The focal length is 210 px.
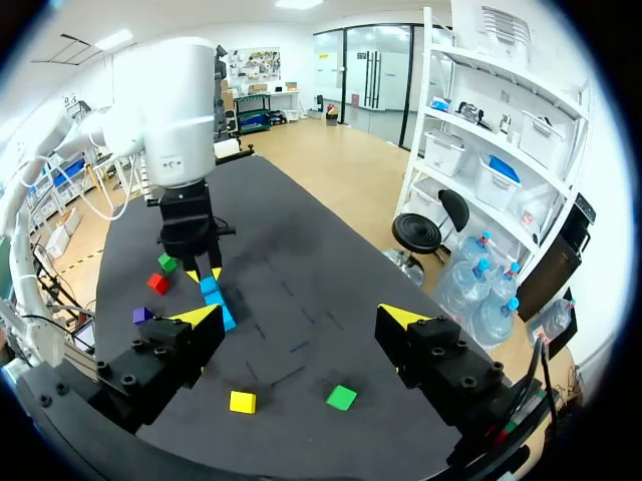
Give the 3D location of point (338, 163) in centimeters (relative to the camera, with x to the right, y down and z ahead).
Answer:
(38.3, -85.7, 248.9)

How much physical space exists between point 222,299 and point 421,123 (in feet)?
4.778

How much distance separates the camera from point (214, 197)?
613 mm

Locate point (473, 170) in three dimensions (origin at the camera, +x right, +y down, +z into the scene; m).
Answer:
(1.254, -0.473, 1.178)

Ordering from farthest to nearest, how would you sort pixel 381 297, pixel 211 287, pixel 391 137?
pixel 391 137, pixel 381 297, pixel 211 287

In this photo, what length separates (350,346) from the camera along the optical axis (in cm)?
30.3

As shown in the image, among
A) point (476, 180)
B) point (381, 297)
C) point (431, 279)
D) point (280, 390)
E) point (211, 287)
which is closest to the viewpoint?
point (280, 390)

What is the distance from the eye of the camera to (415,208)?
1451 mm

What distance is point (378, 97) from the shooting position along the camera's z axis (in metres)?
2.904

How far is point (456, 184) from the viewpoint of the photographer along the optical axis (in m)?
1.061

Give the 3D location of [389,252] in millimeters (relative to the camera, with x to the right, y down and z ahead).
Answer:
(556, 125, 1356)

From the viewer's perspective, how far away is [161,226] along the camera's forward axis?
0.514 m

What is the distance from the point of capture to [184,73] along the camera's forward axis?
0.485 ft

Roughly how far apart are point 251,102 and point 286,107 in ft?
3.137

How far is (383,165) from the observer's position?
2.505m

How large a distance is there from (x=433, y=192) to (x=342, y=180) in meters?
1.054

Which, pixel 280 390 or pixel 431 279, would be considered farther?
pixel 431 279

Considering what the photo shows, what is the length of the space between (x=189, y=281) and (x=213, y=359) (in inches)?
7.16

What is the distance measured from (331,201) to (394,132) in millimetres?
2184

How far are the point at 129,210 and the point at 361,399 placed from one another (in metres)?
0.877

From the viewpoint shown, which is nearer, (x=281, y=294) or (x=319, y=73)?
(x=281, y=294)

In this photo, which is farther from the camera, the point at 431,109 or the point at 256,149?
the point at 256,149

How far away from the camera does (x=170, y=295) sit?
35.9 centimetres
